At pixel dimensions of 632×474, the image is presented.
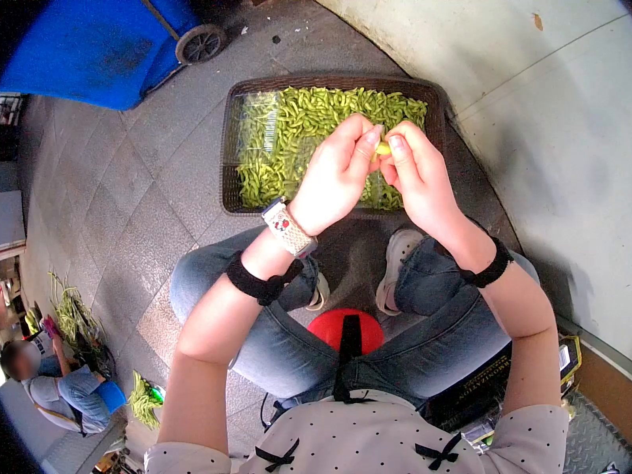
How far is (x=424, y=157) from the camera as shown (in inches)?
7.30

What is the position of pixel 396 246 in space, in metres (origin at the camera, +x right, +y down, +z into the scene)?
(0.226, 0.027, 0.658)

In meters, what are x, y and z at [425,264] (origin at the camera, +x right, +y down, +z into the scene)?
(0.261, 0.066, 0.539)

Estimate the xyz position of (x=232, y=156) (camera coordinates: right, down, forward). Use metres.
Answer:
(-0.247, -0.235, 0.655)

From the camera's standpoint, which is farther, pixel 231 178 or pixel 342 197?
pixel 231 178

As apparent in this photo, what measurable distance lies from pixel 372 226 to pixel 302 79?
0.483 metres

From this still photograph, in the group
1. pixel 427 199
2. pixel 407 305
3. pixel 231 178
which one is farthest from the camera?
pixel 231 178

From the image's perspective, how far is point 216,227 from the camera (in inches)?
29.78

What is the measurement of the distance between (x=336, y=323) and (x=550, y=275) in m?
0.826

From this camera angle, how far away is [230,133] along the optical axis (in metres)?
0.628

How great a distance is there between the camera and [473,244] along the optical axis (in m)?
0.204

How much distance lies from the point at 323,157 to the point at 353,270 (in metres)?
0.576

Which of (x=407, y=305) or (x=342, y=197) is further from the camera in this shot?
(x=407, y=305)

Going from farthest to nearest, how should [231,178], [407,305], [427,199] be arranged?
[231,178]
[407,305]
[427,199]

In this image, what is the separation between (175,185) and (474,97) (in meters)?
0.985

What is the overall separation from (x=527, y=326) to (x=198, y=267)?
41.9cm

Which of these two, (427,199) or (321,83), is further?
(321,83)

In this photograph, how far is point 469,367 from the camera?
330mm

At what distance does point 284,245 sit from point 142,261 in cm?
93.3

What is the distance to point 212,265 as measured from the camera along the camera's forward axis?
0.284 metres

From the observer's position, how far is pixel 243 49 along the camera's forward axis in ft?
2.194

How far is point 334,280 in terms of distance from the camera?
0.745 m

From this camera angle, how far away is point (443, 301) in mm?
371
